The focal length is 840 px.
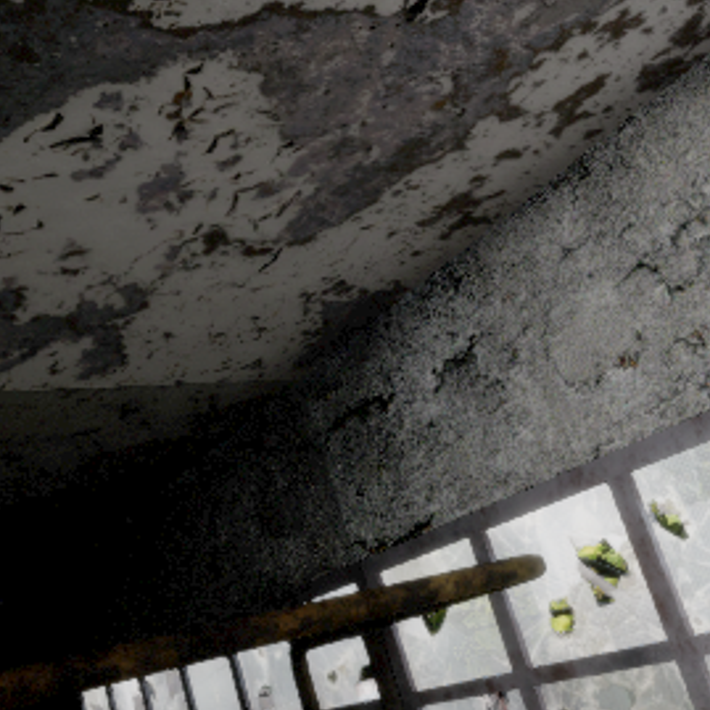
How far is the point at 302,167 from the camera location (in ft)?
15.9

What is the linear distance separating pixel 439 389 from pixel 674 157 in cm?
226

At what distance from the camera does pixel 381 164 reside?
510 centimetres

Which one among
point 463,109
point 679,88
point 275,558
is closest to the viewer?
point 463,109

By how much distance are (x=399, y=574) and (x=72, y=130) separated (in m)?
20.2

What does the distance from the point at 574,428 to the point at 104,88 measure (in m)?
3.64

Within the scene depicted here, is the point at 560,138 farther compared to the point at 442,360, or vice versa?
the point at 442,360

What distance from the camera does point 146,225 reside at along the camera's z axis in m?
4.83

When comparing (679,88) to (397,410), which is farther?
(397,410)

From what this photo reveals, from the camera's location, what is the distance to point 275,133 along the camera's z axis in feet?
14.7

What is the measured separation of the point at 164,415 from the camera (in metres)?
7.79

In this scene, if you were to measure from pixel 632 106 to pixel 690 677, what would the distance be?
341 cm

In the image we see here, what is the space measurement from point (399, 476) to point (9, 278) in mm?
3560

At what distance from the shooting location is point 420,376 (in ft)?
22.5

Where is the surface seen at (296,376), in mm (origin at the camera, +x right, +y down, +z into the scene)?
(-584, 241, 7930)

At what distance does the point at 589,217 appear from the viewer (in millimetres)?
5758

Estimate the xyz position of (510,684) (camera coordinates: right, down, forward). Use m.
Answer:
(1.13, 2.48, 6.19)

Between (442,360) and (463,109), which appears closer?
(463,109)

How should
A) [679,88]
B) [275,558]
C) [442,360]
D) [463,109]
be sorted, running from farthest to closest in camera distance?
[275,558], [442,360], [679,88], [463,109]

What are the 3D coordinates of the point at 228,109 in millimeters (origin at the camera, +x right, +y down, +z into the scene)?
(-634, -1137, 4187)

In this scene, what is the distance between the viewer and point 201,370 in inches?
278

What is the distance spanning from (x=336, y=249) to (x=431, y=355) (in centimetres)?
136

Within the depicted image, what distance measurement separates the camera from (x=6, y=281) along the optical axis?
4842 mm
